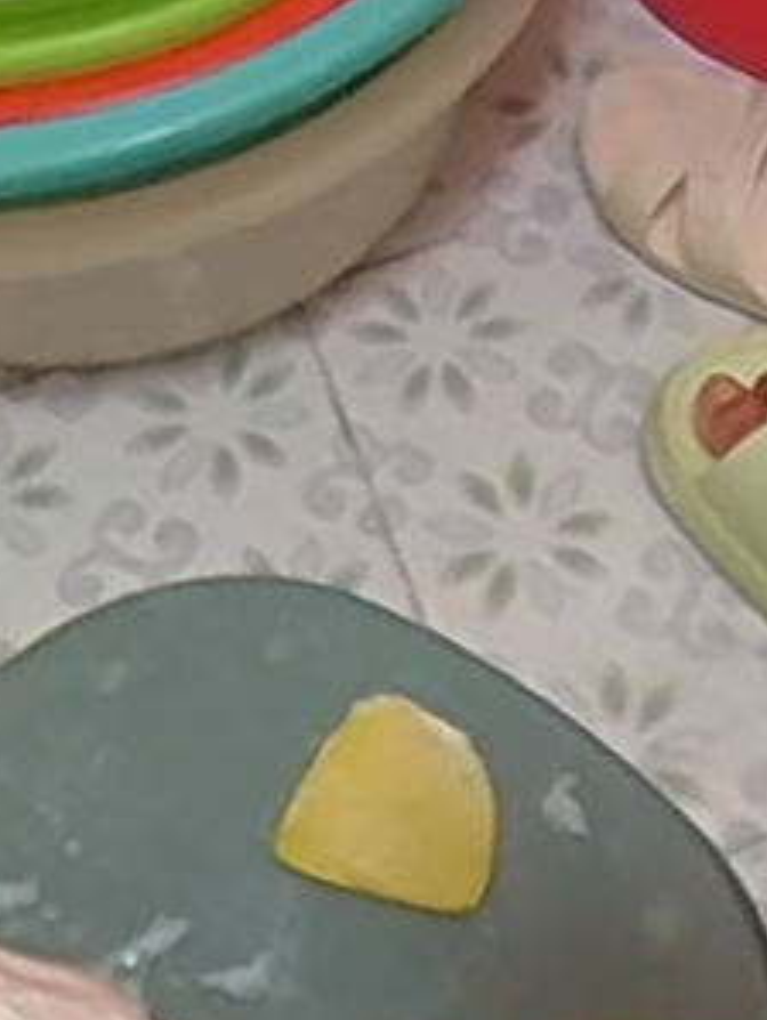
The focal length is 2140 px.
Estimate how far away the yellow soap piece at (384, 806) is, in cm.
51.2
